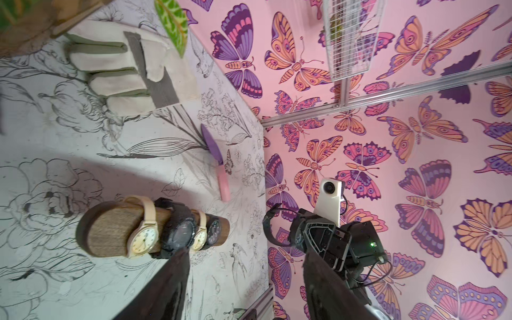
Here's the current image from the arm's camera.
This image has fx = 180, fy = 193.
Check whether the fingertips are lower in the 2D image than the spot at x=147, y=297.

No.

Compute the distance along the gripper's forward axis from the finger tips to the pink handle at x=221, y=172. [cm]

I'd say 36.0 centimetres.

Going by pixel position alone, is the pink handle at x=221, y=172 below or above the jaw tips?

In the shot, the pink handle at x=221, y=172 is above the jaw tips.

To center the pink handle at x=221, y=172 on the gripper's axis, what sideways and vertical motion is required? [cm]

Shift 7.2 centimetres left and 17.1 centimetres down.

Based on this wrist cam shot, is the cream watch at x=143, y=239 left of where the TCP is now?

yes

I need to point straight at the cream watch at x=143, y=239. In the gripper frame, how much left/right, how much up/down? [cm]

Shift 11.6 centimetres left and 7.8 centimetres down.

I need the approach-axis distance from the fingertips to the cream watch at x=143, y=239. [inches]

That'd be 3.0 inches.

